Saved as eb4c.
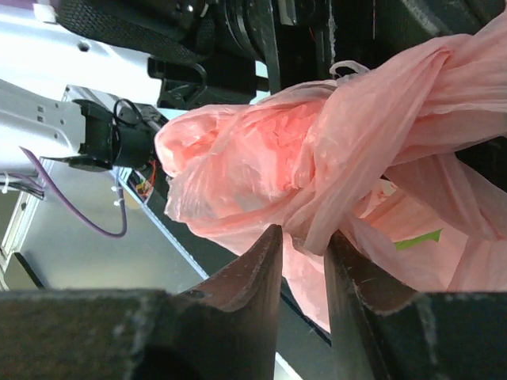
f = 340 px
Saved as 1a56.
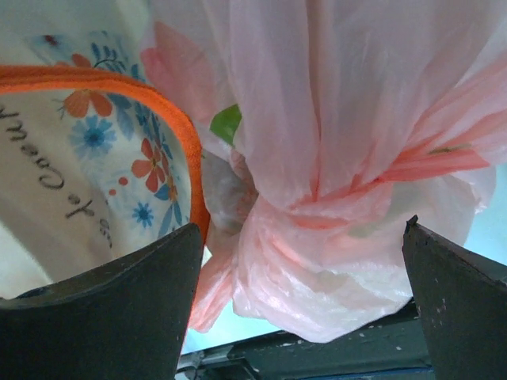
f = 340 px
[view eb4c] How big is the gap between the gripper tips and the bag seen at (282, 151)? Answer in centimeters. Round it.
approx 5 cm
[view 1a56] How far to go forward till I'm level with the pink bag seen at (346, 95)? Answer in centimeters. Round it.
Roughly 9 cm.
